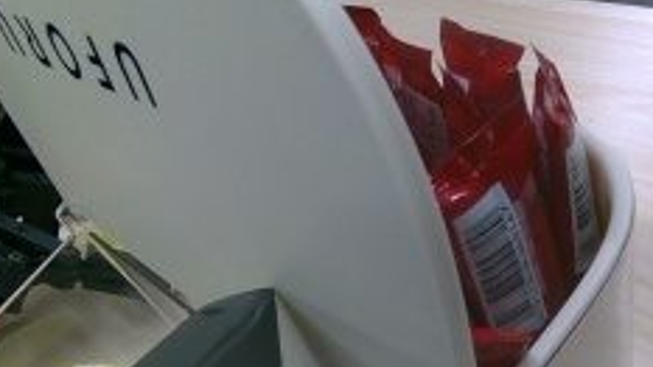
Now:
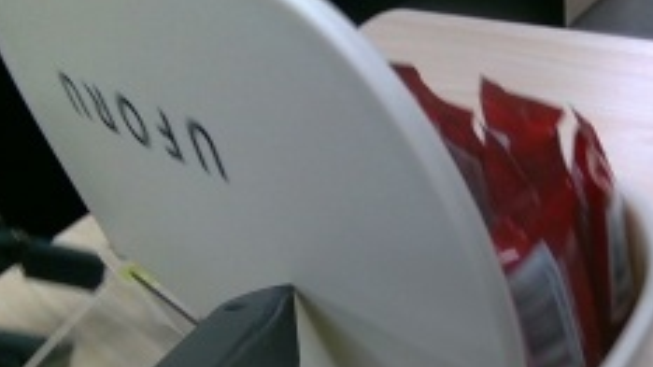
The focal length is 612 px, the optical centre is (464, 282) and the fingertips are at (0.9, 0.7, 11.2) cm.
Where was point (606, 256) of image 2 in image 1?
[567, 200]
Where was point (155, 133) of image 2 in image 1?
[85, 63]
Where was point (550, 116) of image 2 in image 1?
[510, 53]
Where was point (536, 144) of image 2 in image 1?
[495, 83]
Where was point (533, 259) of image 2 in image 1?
[489, 199]
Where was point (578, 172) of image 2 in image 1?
[538, 112]
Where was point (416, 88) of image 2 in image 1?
[373, 30]
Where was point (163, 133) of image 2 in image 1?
[94, 61]
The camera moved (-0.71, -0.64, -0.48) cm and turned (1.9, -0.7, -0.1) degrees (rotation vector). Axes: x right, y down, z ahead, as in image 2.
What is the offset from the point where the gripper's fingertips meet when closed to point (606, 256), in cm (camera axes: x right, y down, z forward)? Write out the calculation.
Match in image 1: (567, 200)
Lens distortion: small
With the camera's turn undone = (567, 200) rotated by (-1.9, 0.7, 0.1) degrees = (574, 221)
Disparity in y = 221 - 256 = -35 px
Pixels from centre = 221 - 282 = -61 px
Depth = (focal length * move down - pixels from centre * move ahead) / disparity = (612 * (-0.64) - (-61) * (-0.48)) / (-35) = (-391.68 - 29.28) / (-35) = -420.96 / (-35) = 12.0 cm
Right of the camera = (x - centre x) * depth / focal length = (606 - 464) * 12.0 / 612 = 2.8 cm
Down from the camera = (y - centre y) * depth / focal length = (256 - 282) * 12.0 / 612 = -0.5 cm
Offset = (right, down, depth) - fingertips = (2.8, -0.5, 12.0) - (0.9, 0.7, 11.2) = (1.9, -1.2, 0.8) cm
Is that point where the fingertips would close? maybe
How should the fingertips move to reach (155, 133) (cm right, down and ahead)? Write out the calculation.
Match in image 1: (85, 63)
Lens distortion: small
With the camera's turn undone = (85, 63) rotated by (-1.9, 0.7, 0.1) degrees = (100, 87)
Disparity in x = 100 - 155 = -55 px
Pixels from centre = 100 - 464 = -364 px
Depth = (focal length * move right - pixels from centre * move ahead) / disparity = (612 * (-0.71) - (-364) * (-0.48)) / (-55) = (-434.52 - 174.72) / (-55) = -609.24 / (-55) = 11.1 cm
Right of the camera = (x - centre x) * depth / focal length = (155 - 464) * 11.1 / 612 = -5.6 cm
Down from the camera = (y - centre y) * depth / focal length = (133 - 282) * 11.1 / 612 = -2.7 cm
Offset = (right, down, depth) - fingertips = (-5.6, -2.7, 11.1) - (0.9, 0.7, 11.2) = (-6.5, -3.4, -0.1) cm
Is that point where the fingertips would close? no
